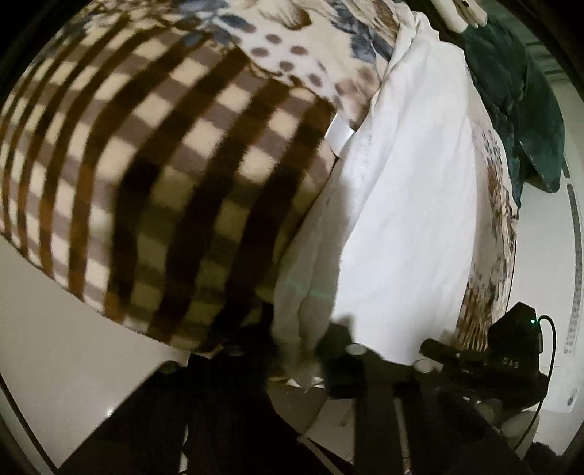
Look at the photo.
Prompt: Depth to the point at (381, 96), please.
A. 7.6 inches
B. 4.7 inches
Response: B

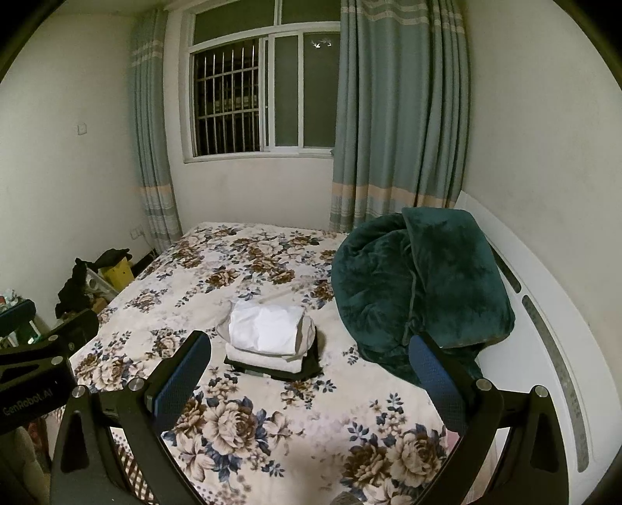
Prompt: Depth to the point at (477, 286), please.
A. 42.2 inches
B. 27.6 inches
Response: B

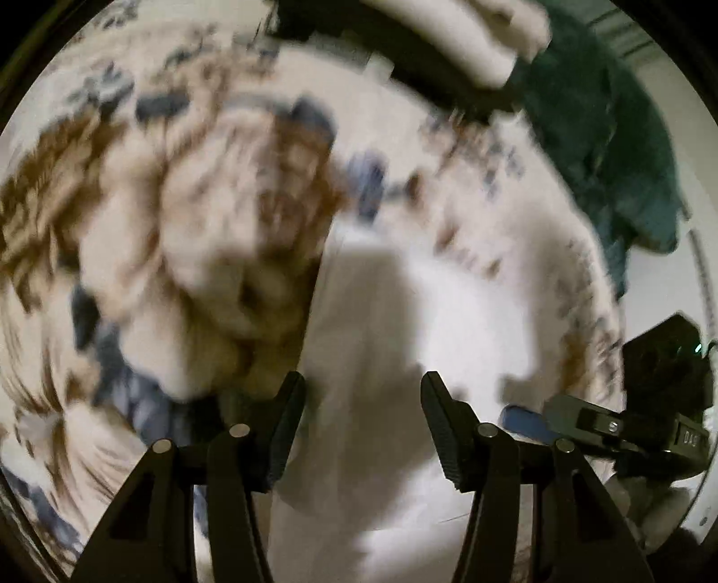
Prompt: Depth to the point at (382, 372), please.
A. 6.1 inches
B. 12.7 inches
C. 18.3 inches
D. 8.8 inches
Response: A

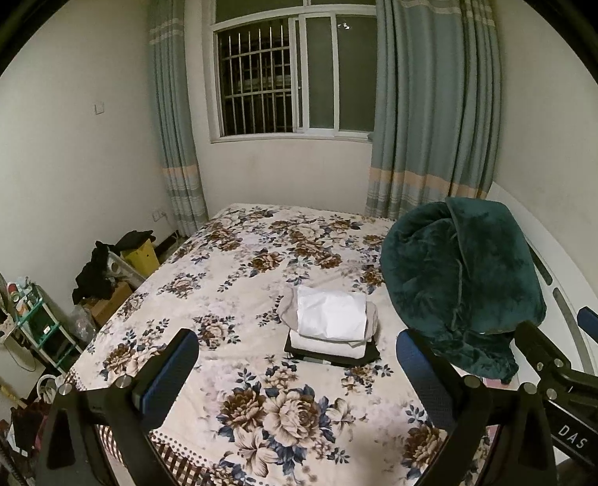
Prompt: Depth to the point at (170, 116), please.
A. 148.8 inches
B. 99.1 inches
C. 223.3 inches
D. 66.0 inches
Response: D

